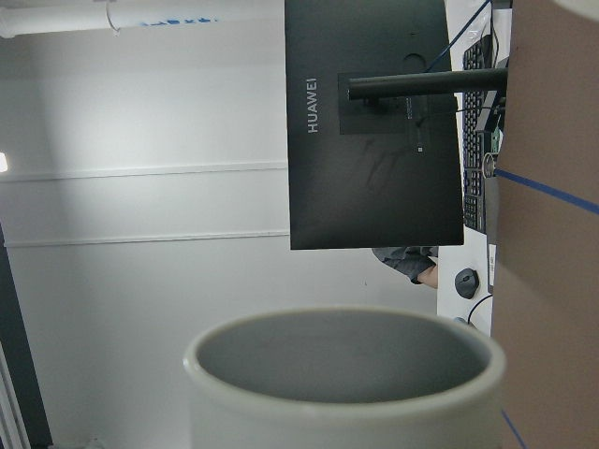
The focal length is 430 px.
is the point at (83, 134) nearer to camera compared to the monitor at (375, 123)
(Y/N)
N.
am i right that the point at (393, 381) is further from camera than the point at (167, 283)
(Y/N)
N.
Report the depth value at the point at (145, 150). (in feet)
About 8.6 ft.
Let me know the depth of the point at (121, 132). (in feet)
About 8.6 ft.
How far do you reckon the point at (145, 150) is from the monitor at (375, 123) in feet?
About 7.0 ft.
